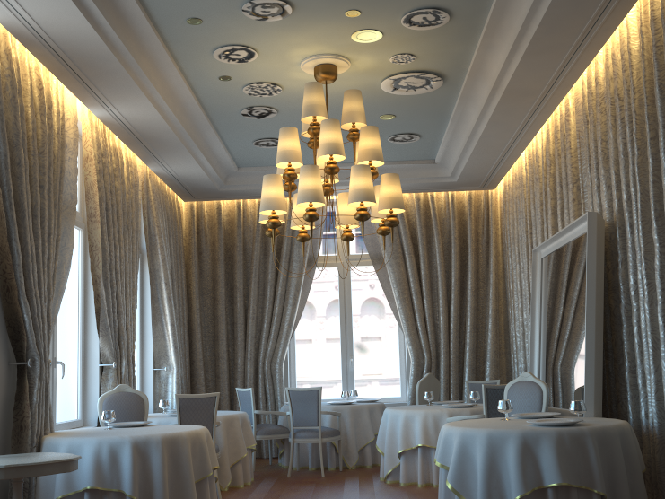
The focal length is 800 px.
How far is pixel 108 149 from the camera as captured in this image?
9.18m

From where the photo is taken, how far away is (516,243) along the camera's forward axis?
1150cm

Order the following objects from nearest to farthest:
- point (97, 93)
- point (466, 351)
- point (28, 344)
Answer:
1. point (28, 344)
2. point (97, 93)
3. point (466, 351)

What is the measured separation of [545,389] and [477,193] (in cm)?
588

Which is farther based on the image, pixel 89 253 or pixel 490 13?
pixel 89 253

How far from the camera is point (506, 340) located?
491 inches

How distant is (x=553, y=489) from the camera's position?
5.65 metres

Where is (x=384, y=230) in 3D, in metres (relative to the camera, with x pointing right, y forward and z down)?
(0.52, 7.90, -0.19)

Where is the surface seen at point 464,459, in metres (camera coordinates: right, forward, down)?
(1.01, 6.03, 1.60)

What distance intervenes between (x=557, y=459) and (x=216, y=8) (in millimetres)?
4462

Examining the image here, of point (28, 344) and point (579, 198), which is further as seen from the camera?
point (579, 198)

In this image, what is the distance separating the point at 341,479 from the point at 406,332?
3.27 metres

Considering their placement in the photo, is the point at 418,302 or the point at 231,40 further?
the point at 418,302

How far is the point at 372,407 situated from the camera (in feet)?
35.6

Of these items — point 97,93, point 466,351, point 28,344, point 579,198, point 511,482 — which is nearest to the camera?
point 511,482

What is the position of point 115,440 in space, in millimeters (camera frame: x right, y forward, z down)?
(-1729, 6283, 1518)

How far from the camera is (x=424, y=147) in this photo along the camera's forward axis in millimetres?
11050

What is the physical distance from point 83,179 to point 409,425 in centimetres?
469

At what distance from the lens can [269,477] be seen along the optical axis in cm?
991

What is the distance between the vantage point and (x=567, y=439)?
5.72 meters

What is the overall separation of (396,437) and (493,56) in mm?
4328

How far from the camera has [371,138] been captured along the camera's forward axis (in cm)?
751

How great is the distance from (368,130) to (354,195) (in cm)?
79
